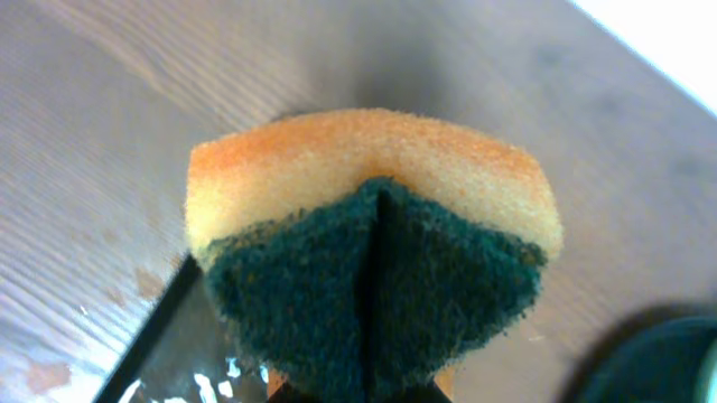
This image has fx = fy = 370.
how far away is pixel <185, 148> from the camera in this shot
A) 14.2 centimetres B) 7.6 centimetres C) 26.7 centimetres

C)

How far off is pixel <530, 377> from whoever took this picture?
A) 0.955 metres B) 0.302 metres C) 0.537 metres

B)

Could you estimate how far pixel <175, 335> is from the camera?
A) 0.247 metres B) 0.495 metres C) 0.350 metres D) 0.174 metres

A)

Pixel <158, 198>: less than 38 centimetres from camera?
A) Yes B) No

A)

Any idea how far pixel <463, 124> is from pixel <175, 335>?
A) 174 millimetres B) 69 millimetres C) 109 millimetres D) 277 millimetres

D)

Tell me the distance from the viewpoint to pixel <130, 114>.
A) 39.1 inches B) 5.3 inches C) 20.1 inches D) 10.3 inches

D)

